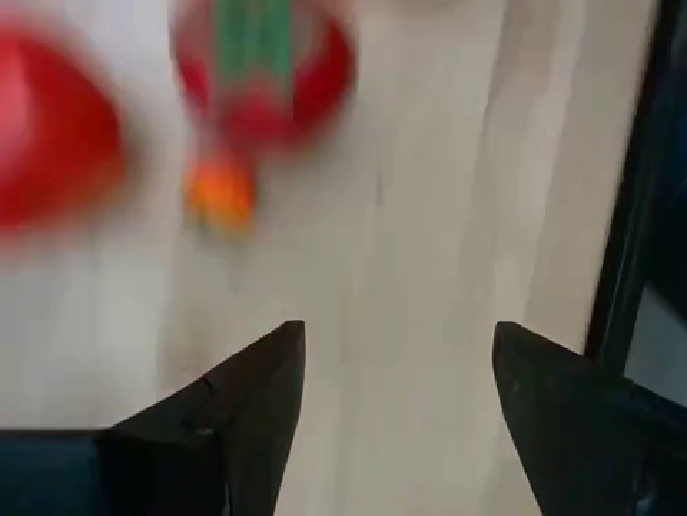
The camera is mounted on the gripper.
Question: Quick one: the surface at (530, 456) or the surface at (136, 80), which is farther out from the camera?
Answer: The surface at (136, 80).

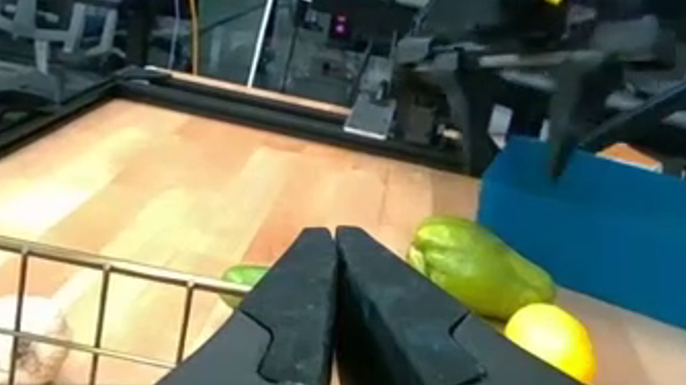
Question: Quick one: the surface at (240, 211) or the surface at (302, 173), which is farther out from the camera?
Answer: The surface at (302, 173).

